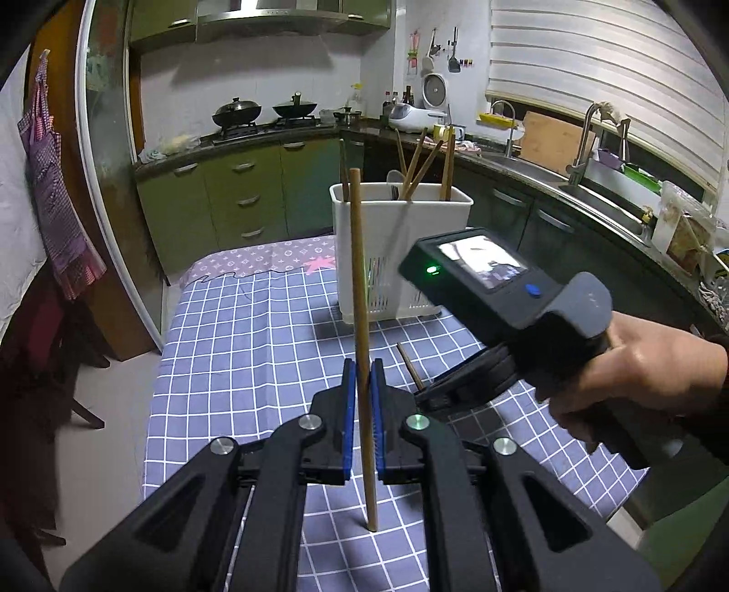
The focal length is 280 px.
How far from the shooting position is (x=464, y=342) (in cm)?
32.6

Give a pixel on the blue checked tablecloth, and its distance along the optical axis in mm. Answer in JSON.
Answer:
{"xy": [255, 355], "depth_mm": 305}

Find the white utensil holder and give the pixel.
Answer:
(401, 246)

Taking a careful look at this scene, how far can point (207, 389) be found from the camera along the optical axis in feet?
0.868

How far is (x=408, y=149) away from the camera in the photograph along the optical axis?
1120mm

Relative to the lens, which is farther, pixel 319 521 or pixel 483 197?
pixel 483 197

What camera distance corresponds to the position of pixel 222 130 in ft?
4.568

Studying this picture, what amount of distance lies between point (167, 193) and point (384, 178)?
4.015 feet

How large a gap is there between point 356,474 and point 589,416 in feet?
0.614

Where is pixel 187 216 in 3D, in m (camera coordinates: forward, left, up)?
(1.370, 1.027, 0.487)

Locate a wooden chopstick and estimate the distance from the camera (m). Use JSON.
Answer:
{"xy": [361, 318], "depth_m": 0.128}

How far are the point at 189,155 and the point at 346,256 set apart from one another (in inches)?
58.32

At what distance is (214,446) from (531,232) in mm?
967

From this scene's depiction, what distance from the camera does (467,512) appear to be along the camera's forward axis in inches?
1.80

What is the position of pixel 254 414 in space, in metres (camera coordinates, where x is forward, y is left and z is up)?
(0.248, 0.106, -0.114)

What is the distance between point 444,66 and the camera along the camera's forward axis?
1260 millimetres

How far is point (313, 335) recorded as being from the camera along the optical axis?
1.093 ft

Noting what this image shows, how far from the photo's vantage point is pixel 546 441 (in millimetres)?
219

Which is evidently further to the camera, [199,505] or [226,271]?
[226,271]

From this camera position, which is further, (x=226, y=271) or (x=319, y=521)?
(x=226, y=271)
